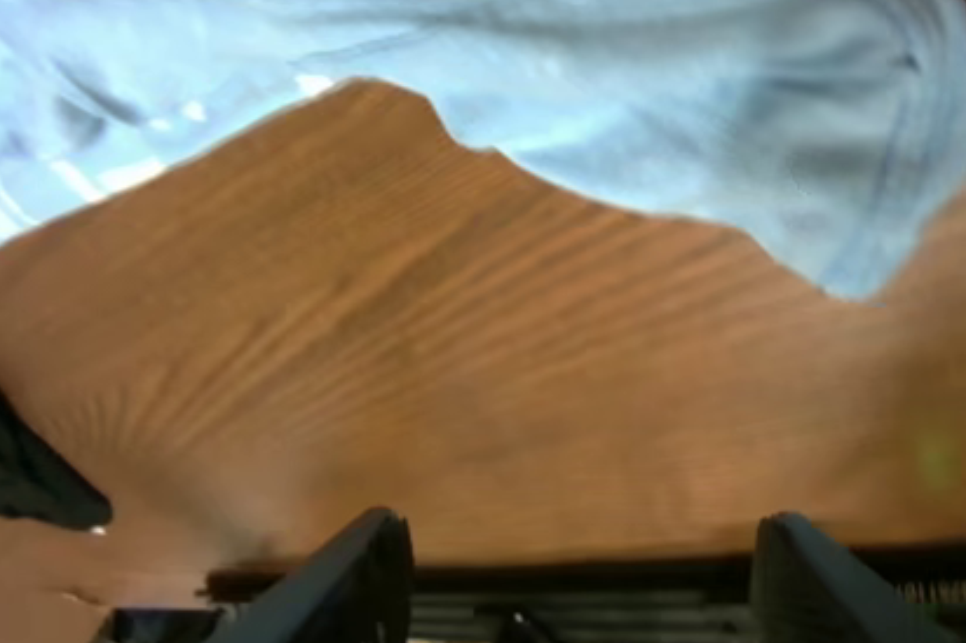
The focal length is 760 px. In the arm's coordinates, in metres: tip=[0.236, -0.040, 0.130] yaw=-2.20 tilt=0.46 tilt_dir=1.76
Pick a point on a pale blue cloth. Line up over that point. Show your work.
Pale blue cloth: at (667, 19)
Going straight down, the gripper lands at: (759, 60)
Error right in the picture ≈ -0.024 m
Error up in the picture ≈ 0.006 m
Picture right, in the arm's axes = (cos(yaw), sin(yaw)) = (cos(-2.20), sin(-2.20)) = (-0.589, -0.808)
Picture up, in the arm's axes = (-sin(yaw), cos(yaw)) = (0.808, -0.589)
Move = error right * picture right + error up * picture up = -0.024 * (-0.589, -0.808) + 0.006 * (0.808, -0.589) = (0.019, 0.016) m
Target = tip + move = (0.236, -0.040) + (0.019, 0.016) = (0.255, -0.024) m
Length of the move = sqrt(0.019^2 + 0.016^2) = 0.025 m
Lined up to begin with (within 0.02 m)? 0.025 >= 0.02, so no
